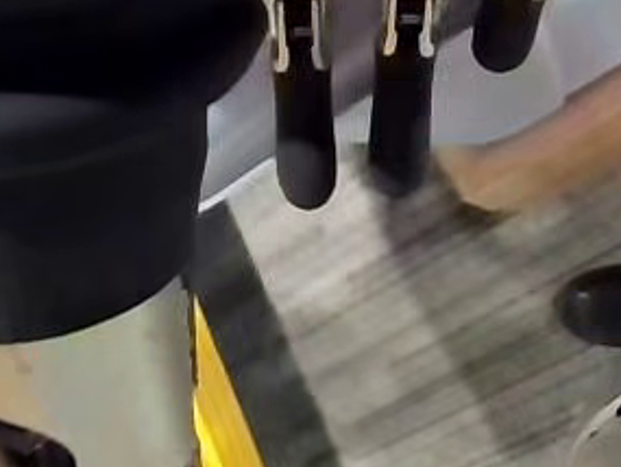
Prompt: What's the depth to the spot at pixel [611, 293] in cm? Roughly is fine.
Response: 53 cm.

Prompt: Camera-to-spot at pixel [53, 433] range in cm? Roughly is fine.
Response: 9 cm.

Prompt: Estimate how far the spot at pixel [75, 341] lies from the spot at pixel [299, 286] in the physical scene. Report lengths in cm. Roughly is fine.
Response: 60 cm.

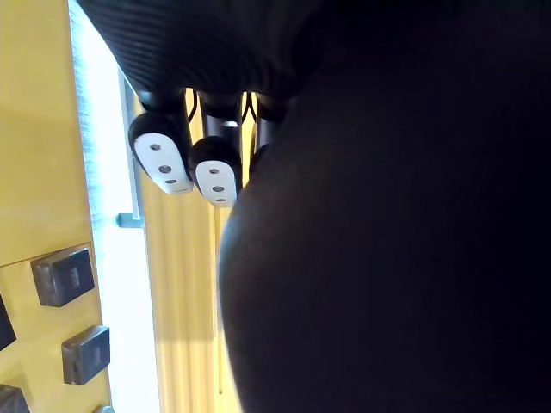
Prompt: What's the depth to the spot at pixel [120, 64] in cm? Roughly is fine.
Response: 7 cm.

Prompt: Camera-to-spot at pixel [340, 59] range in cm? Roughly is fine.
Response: 6 cm.

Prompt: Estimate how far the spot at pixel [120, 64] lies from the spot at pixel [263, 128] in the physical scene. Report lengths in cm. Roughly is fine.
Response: 4 cm.

